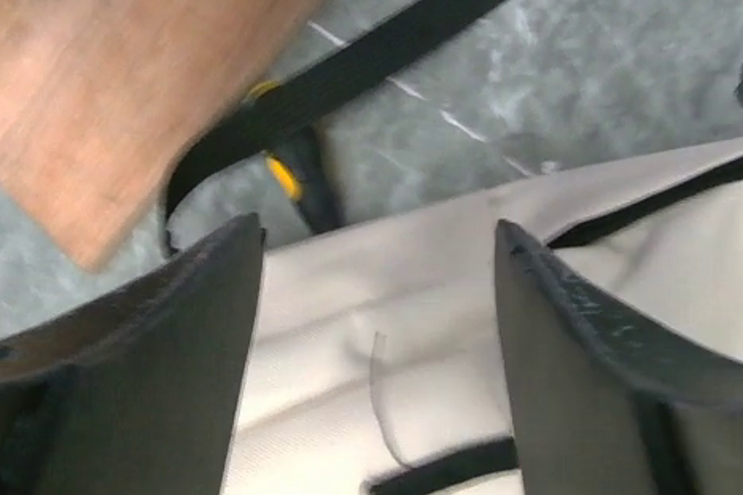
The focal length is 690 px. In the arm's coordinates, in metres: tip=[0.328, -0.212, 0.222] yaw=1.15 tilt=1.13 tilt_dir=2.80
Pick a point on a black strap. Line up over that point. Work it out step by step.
Black strap: pixel (455, 5)
Where the gripper would land: (441, 269)
Error right in the image ~ -0.002 m
Error up in the image ~ 0.146 m
Image right, in the arm's axes = (cos(yaw), sin(yaw)) = (cos(1.15), sin(1.15)) = (0.408, 0.913)
Image up, in the arm's axes = (-sin(yaw), cos(yaw)) = (-0.913, 0.408)
Move = error right * image right + error up * image up = -0.002 * (0.408, 0.913) + 0.146 * (-0.913, 0.408) = (-0.134, 0.058) m
New position = tip + move = (0.328, -0.212) + (-0.134, 0.058) = (0.194, -0.154) m
Length of the move = sqrt((-0.134)**2 + 0.058**2) = 0.146 m
Lined up to begin with (within 0.02 m)? 0.146 >= 0.02, so no
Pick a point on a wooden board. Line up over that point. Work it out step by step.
Wooden board: pixel (72, 42)
Where the gripper would land: (441, 269)
Error right in the image ~ -0.220 m
Error up in the image ~ 0.133 m
Image right, in the arm's axes = (cos(yaw), sin(yaw)) = (cos(1.15), sin(1.15)) = (0.408, 0.913)
Image up, in the arm's axes = (-sin(yaw), cos(yaw)) = (-0.913, 0.408)
Move = error right * image right + error up * image up = -0.220 * (0.408, 0.913) + 0.133 * (-0.913, 0.408) = (-0.211, -0.147) m
New position = tip + move = (0.328, -0.212) + (-0.211, -0.147) = (0.117, -0.359) m
Length of the move = sqrt((-0.211)**2 + (-0.147)**2) = 0.257 m
Lined up to begin with (within 0.02 m)? 0.257 >= 0.02, so no
